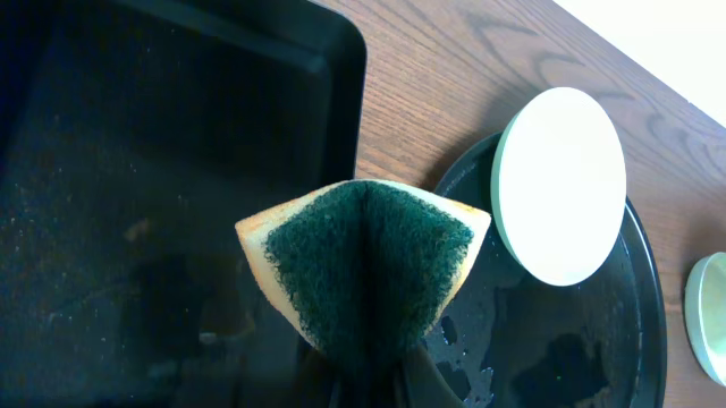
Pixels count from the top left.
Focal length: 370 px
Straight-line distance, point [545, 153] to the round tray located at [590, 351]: 0.212 m.
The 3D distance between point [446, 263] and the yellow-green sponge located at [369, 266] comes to 0.016 m.
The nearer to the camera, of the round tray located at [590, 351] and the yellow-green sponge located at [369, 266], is the yellow-green sponge.
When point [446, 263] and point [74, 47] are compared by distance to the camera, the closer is point [446, 263].
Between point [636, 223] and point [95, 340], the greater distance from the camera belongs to point [636, 223].
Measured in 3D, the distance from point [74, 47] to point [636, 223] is 0.543 m.
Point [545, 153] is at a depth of 0.376 m.
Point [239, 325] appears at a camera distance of 0.227 m.
